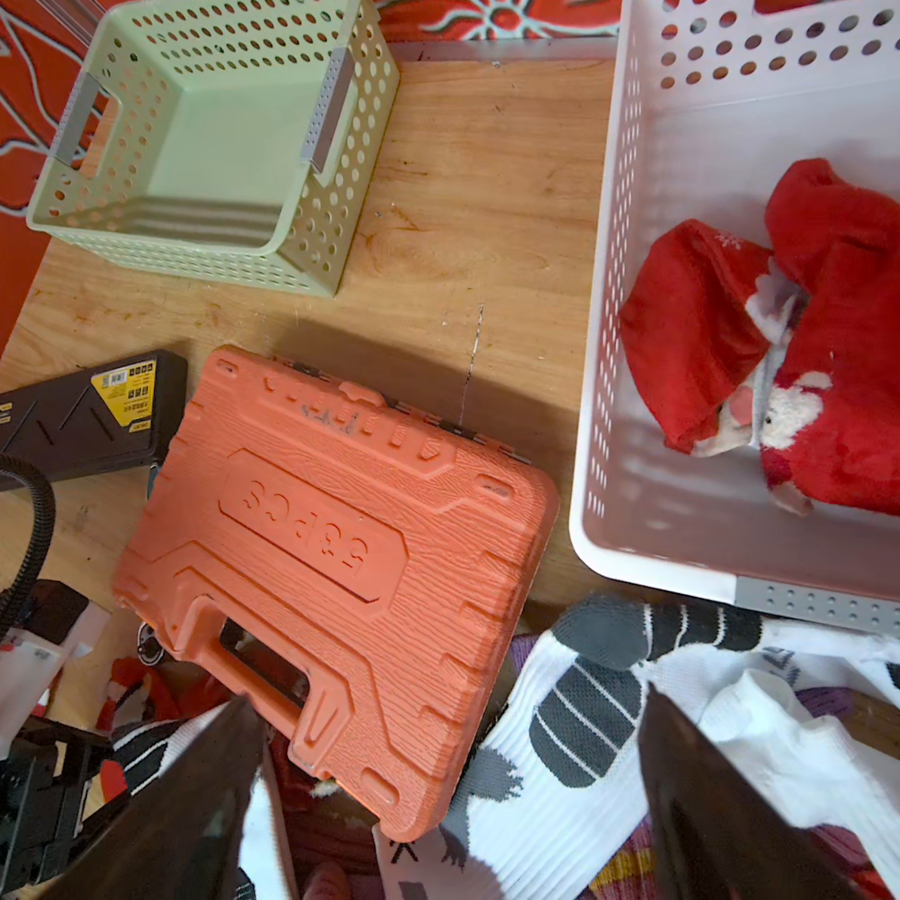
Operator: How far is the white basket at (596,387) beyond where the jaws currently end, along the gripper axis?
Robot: Around 164 mm to go.
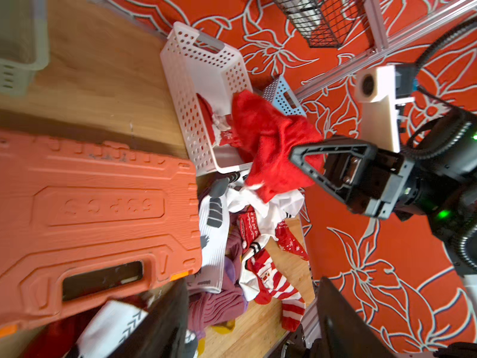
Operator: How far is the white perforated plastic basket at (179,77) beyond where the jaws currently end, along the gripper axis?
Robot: Around 381 mm to go.
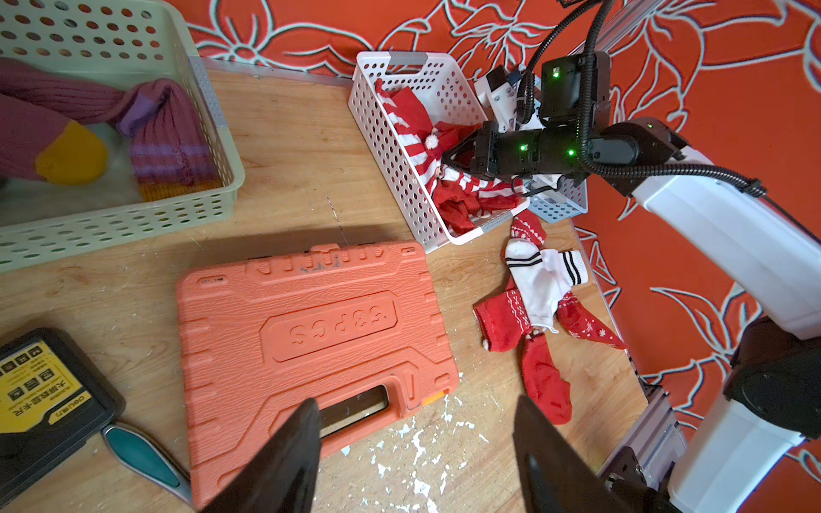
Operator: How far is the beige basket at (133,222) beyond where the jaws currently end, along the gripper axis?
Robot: Around 176 mm to go.
